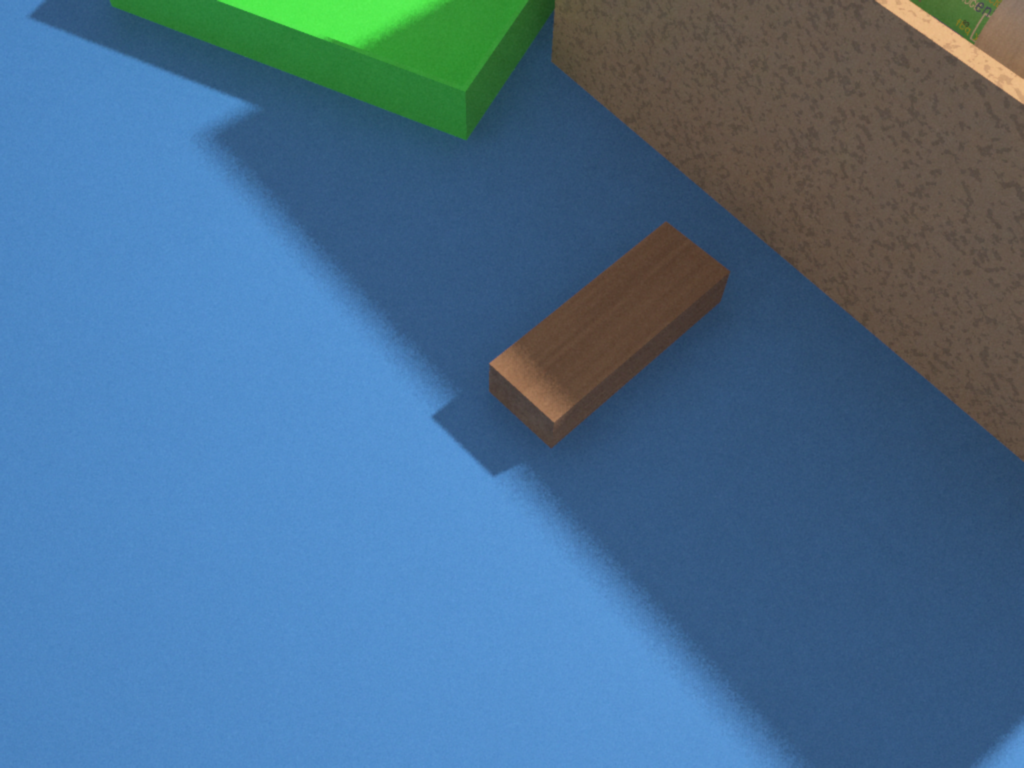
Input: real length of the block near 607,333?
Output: About 91 millimetres
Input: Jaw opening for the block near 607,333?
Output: About 35 millimetres
